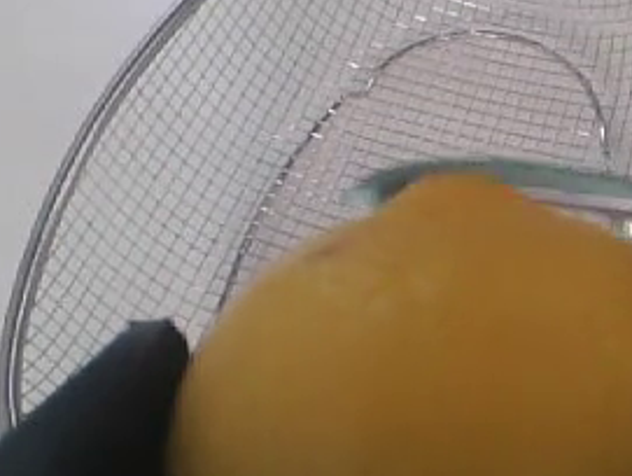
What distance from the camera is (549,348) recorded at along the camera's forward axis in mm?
95

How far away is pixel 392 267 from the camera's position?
0.102m

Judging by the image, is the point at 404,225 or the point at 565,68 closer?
the point at 404,225

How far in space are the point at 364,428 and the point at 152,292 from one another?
329mm

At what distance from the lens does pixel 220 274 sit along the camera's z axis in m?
0.423

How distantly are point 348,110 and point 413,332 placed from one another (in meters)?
0.359

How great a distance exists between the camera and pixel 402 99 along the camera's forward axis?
45.2 centimetres

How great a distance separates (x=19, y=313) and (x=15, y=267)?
10.1cm

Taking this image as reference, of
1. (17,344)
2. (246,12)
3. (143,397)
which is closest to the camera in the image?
(143,397)

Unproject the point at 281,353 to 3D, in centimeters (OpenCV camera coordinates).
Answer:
(-0.3, 1.0, 10.0)

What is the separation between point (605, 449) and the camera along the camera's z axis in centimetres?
9.1

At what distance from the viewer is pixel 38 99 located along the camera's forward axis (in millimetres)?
504

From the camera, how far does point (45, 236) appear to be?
37.2 centimetres

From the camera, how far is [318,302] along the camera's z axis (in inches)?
4.01

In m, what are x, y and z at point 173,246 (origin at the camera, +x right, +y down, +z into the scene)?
(-0.050, 0.002, 0.422)

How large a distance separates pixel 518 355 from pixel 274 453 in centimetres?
2.1

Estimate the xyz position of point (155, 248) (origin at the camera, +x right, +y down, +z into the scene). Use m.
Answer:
(-0.056, 0.003, 0.418)

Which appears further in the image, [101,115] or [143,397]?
[101,115]

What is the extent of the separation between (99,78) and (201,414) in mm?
418

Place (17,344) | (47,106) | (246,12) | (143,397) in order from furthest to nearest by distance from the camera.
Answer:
1. (47,106)
2. (246,12)
3. (17,344)
4. (143,397)

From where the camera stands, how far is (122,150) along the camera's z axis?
39.7cm

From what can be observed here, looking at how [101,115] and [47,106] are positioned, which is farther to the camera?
[47,106]

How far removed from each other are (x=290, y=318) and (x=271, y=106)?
344 mm
